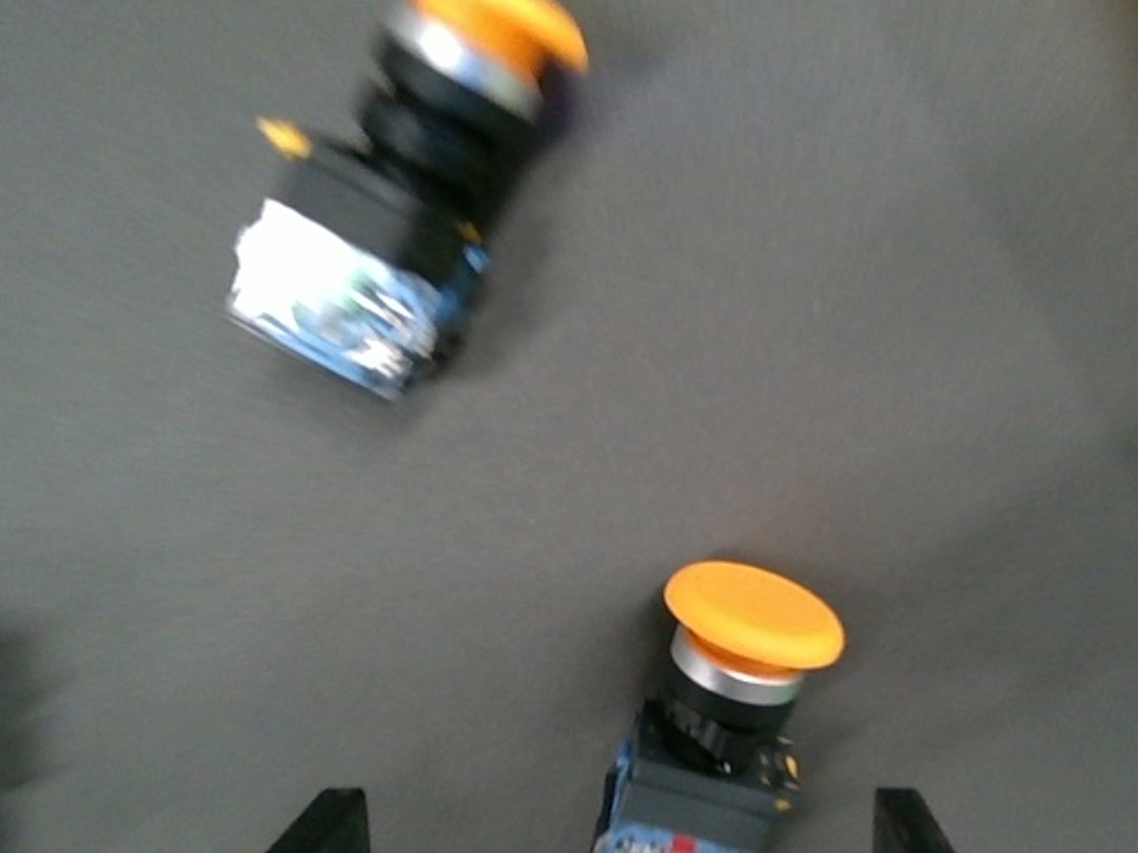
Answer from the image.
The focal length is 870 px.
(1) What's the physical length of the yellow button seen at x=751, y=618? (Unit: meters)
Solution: 0.039 metres
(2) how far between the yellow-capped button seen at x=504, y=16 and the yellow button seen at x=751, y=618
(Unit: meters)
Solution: 0.123 metres
